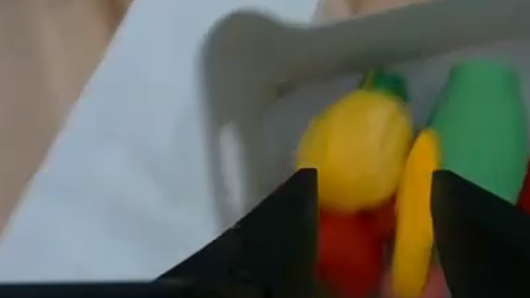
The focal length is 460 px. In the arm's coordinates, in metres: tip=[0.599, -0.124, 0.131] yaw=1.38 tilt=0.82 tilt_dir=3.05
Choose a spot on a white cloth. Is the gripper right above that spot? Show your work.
White cloth: pixel (133, 124)
Where the gripper would land: (382, 257)
Offset right in the picture ≈ -0.132 m
Offset up in the picture ≈ 0.074 m
Picture right, in the arm's axes = (cos(yaw), sin(yaw)) = (cos(1.38), sin(1.38)) = (0.190, 0.982)
Picture up, in the arm's axes = (-sin(yaw), cos(yaw)) = (-0.982, 0.190)
Move = offset right * picture right + offset up * picture up = -0.132 * (0.190, 0.982) + 0.074 * (-0.982, 0.190) = (-0.098, -0.116) m
New position = tip + move = (0.599, -0.124) + (-0.098, -0.116) = (0.501, -0.240) m
Length of the move = sqrt((-0.098)^2 + (-0.116)^2) = 0.152 m
Lined up (within 0.02 m)? 0.152 >= 0.02, so no
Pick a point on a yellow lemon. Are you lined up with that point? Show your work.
Yellow lemon: pixel (356, 144)
Where the gripper would land: (382, 257)
Offset right in the picture ≈ -0.008 m
Offset up in the picture ≈ 0.041 m
Picture right, in the arm's axes = (cos(yaw), sin(yaw)) = (cos(1.38), sin(1.38)) = (0.190, 0.982)
Picture up, in the arm's axes = (-sin(yaw), cos(yaw)) = (-0.982, 0.190)
Move = offset right * picture right + offset up * picture up = -0.008 * (0.190, 0.982) + 0.041 * (-0.982, 0.190) = (-0.042, 0.000) m
New position = tip + move = (0.599, -0.124) + (-0.042, 0.000) = (0.557, -0.124) m
Length of the move = sqrt((-0.042)^2 + 0.000^2) = 0.042 m
Lined up (within 0.02 m)? 0.042 >= 0.02, so no
